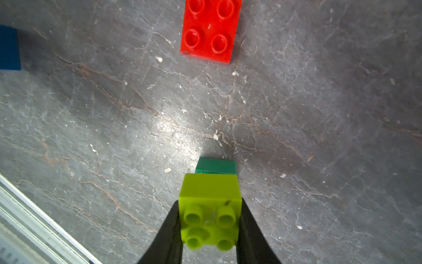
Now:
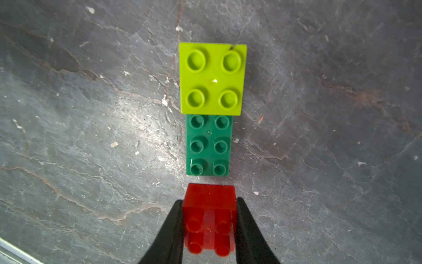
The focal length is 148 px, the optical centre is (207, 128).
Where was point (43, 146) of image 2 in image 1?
[110, 166]
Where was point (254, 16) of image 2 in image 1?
[311, 62]
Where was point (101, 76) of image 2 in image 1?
[162, 112]
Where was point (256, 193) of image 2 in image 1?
[300, 228]
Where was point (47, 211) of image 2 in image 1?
[107, 219]
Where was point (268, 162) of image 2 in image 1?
[315, 199]
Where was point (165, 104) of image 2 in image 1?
[216, 139]
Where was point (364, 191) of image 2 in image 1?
out of view
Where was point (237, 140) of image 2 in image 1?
[283, 175]
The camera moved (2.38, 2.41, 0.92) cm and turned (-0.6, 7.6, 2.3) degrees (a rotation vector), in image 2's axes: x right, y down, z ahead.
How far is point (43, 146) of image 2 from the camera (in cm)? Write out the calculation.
Same point in image 1: (110, 166)
Lens distortion: small
Without the rotation = (110, 166) rotated by (0.6, -7.6, -2.3) degrees = (81, 173)
Disparity in x = 81 - 43 = 38 px
Pixels from centre = 81 - 207 = -126 px
Depth = (focal length · move right - pixels from centre · move ahead) / disparity = (148 · 2.38 - (-126) · 0.92) / 38 = (352.24 - (-115.92)) / 38 = 468.16 / 38 = 12.3 cm
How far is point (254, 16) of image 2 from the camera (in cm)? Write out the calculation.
Same point in image 1: (311, 62)
Lens distortion: small, but non-square pixels can throw off triangulation
Depth by eye ≈ 9.9 cm
